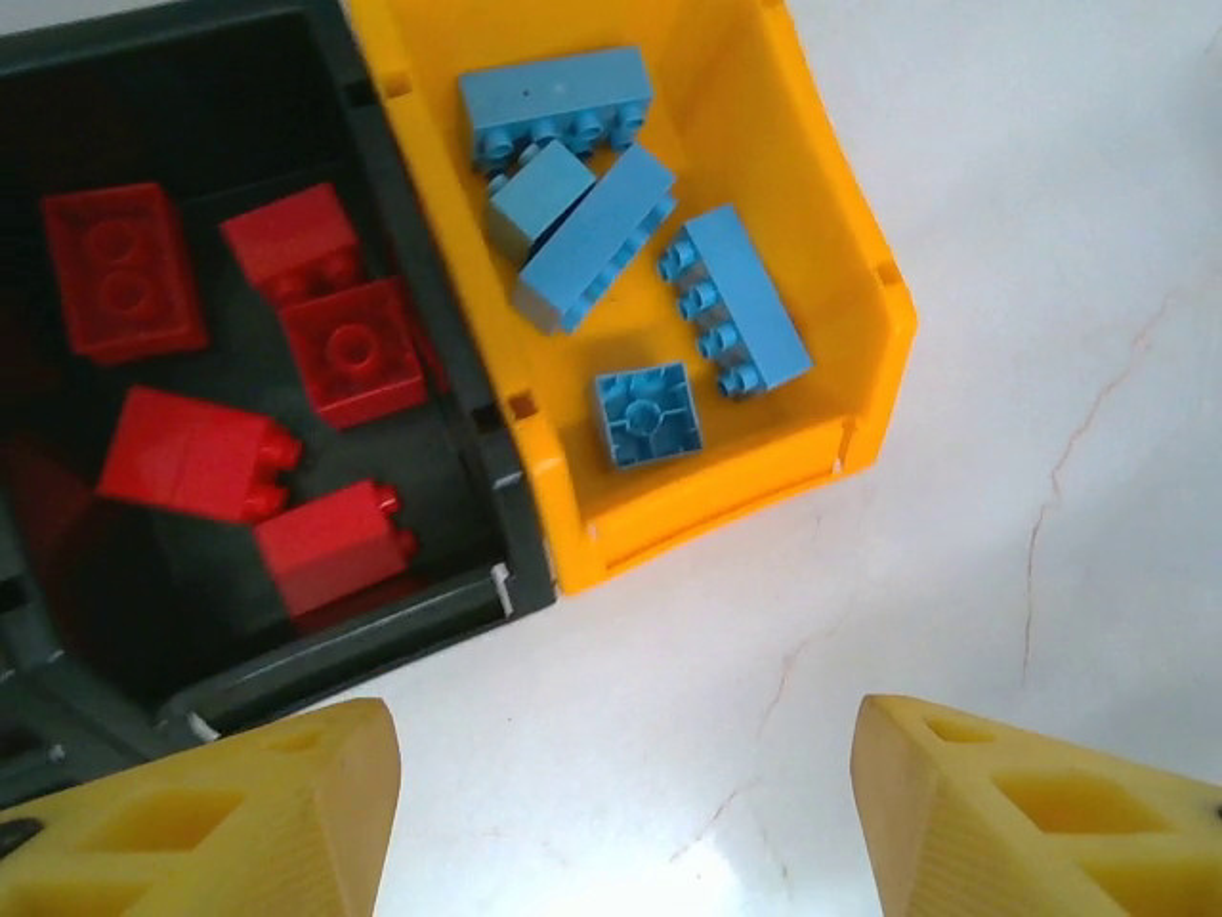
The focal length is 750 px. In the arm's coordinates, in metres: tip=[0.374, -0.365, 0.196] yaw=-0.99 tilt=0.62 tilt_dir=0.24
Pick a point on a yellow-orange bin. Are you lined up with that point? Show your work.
Yellow-orange bin: at (842, 209)
Spot straight below the gripper: (515, 630)
Offset right in the picture ≈ 0.090 m
Offset up in the picture ≈ 0.122 m
Picture right, in the arm's axes = (cos(yaw), sin(yaw)) = (cos(-0.99), sin(-0.99)) = (0.549, -0.836)
Picture up, in the arm's axes = (-sin(yaw), cos(yaw)) = (0.836, 0.549)
Move = offset right × picture right + offset up × picture up = 0.090 × (0.549, -0.836) + 0.122 × (0.836, 0.549) = (0.151, -0.008) m
New position = tip + move = (0.374, -0.365) + (0.151, -0.008) = (0.525, -0.373) m
Length of the move = √(0.151² + (-0.008)²) = 0.151 m
Lined up (within 0.02 m)? 0.151 ≥ 0.02, so no
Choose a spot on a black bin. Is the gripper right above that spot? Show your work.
Black bin: at (289, 658)
Spot straight below the gripper: (515, 630)
Offset right in the picture ≈ -0.063 m
Offset up in the picture ≈ -0.004 m
Picture right, in the arm's axes = (cos(yaw), sin(yaw)) = (cos(-0.99), sin(-0.99)) = (0.549, -0.836)
Picture up, in the arm's axes = (-sin(yaw), cos(yaw)) = (0.836, 0.549)
Move = offset right × picture right + offset up × picture up = -0.063 × (0.549, -0.836) + (-0.004) × (0.836, 0.549) = (-0.038, 0.050) m
New position = tip + move = (0.374, -0.365) + (-0.038, 0.050) = (0.336, -0.315) m
Length of the move = √((-0.038)² + 0.050²) = 0.063 m
Lined up (within 0.02 m)? 0.063 ≥ 0.02, so no
